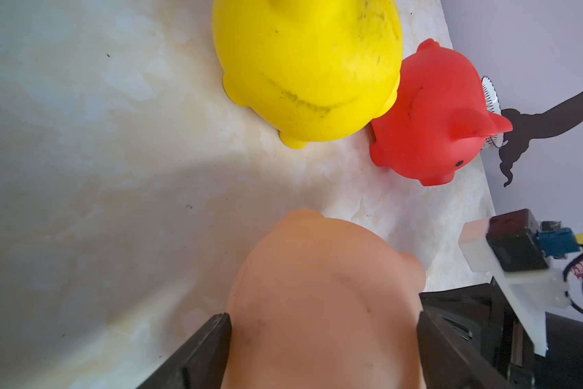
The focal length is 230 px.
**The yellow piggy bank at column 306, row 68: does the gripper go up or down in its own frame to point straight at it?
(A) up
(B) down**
(A) up

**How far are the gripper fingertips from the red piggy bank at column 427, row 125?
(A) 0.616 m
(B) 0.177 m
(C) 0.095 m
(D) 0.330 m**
(B) 0.177 m

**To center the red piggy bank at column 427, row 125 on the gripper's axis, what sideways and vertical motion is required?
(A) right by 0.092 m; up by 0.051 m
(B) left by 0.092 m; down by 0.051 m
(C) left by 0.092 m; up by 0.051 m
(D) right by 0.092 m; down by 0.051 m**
(A) right by 0.092 m; up by 0.051 m

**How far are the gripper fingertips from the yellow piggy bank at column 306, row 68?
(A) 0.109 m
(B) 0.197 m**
(A) 0.109 m

